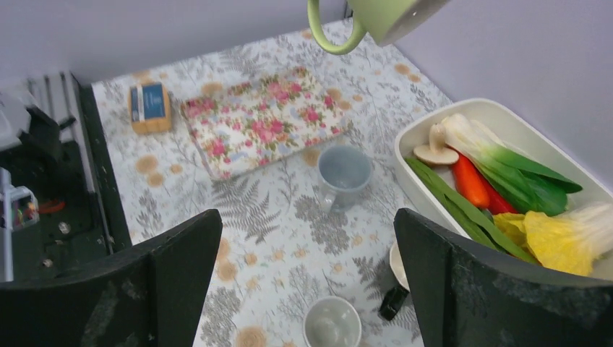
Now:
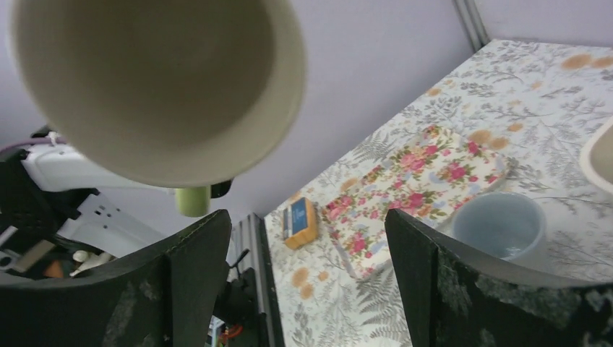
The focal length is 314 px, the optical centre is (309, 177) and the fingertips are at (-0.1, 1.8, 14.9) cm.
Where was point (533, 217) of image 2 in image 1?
[366, 169]
